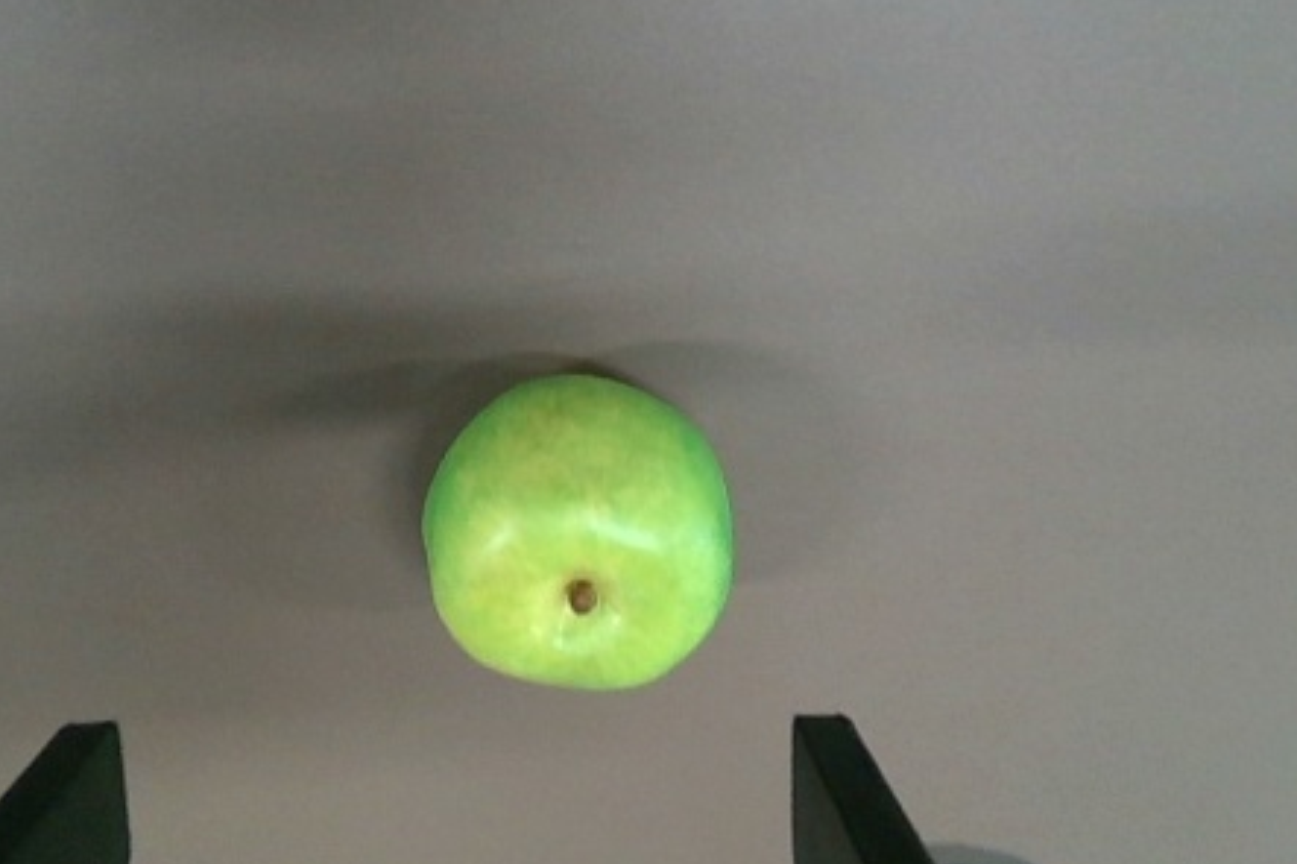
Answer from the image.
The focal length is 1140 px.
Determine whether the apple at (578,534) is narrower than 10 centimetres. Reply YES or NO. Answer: YES
